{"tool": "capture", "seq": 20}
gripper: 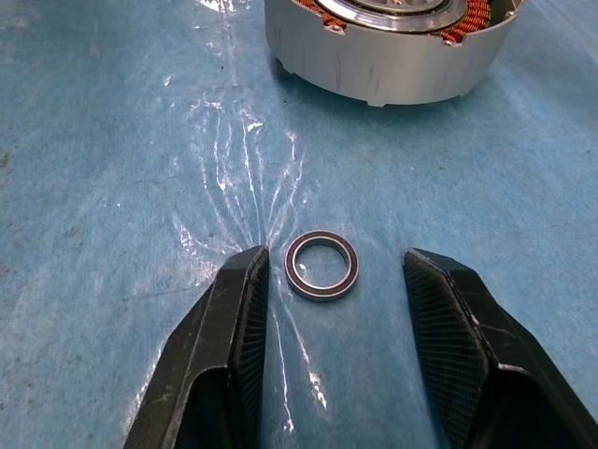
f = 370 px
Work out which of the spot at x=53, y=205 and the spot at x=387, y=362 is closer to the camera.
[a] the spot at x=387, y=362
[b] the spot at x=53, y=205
[a]
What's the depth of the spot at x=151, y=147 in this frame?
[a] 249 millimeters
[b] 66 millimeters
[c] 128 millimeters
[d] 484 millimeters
[c]
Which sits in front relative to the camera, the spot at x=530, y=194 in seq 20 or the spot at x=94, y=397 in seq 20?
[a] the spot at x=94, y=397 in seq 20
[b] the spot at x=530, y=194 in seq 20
[a]
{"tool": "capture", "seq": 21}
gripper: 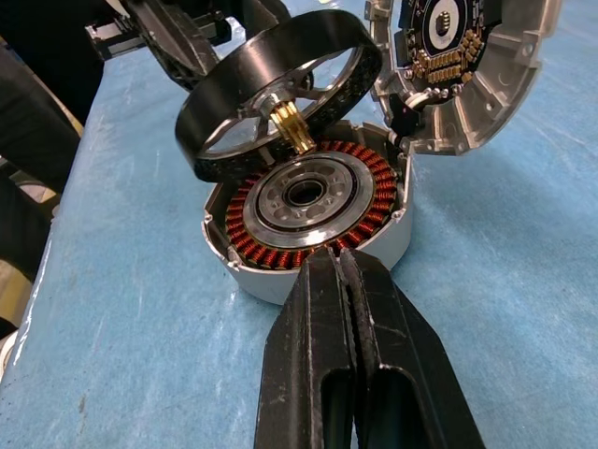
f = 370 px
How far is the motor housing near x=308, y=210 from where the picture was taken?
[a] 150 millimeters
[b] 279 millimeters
[a]
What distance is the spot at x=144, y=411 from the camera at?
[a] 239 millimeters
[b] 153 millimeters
[b]
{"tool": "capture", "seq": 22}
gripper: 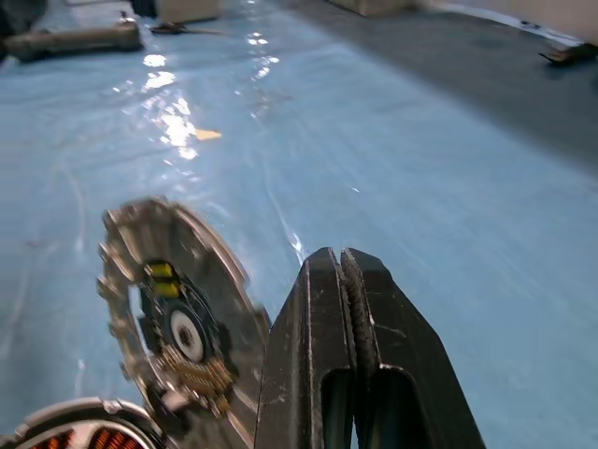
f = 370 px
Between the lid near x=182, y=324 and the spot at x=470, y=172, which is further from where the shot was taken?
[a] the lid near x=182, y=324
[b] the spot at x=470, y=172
[b]
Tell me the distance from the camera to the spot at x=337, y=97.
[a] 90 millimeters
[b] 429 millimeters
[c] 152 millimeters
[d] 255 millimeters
[b]
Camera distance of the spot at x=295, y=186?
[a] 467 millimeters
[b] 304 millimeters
[b]
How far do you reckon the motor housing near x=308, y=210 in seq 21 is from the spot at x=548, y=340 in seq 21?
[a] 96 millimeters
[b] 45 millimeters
[a]
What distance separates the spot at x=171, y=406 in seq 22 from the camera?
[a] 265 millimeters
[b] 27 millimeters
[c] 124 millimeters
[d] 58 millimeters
[c]
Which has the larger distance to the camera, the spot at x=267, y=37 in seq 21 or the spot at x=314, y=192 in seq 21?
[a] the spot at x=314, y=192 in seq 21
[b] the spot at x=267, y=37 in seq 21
[a]
